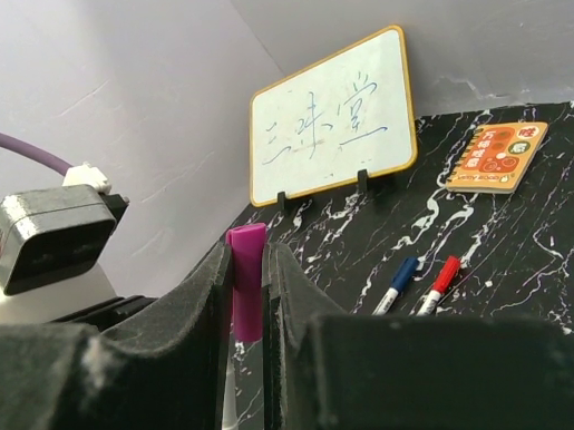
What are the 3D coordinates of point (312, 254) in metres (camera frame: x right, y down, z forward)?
(0.034, 0.052, 0.588)

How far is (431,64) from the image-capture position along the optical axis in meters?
0.615

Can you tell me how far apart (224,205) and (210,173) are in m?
0.068

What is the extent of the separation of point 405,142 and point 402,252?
0.503 ft

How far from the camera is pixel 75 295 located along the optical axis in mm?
202

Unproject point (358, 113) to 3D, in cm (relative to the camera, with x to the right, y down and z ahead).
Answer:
(10.0, -14.4, 61.8)

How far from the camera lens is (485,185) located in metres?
0.470

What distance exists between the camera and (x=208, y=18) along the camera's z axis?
769 mm

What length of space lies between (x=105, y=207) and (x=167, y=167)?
0.589 m

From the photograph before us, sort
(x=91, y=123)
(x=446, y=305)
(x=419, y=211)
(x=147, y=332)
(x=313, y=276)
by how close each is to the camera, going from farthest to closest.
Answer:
(x=91, y=123), (x=313, y=276), (x=419, y=211), (x=446, y=305), (x=147, y=332)

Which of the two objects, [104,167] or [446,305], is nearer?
[446,305]

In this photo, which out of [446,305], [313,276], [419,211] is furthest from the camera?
[313,276]

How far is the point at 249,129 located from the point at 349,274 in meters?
0.423

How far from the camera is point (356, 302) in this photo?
1.569 feet

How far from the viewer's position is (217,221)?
2.701 feet

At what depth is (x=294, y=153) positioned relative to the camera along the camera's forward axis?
687 millimetres

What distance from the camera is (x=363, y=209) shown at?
1.933ft

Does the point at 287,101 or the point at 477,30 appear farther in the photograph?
the point at 287,101

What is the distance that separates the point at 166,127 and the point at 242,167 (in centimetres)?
16.3

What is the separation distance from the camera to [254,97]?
2.536 ft

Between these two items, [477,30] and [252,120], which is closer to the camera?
[477,30]

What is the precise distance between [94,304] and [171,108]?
598 millimetres

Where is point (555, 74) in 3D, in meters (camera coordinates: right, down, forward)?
(0.311, -0.164, 0.508)
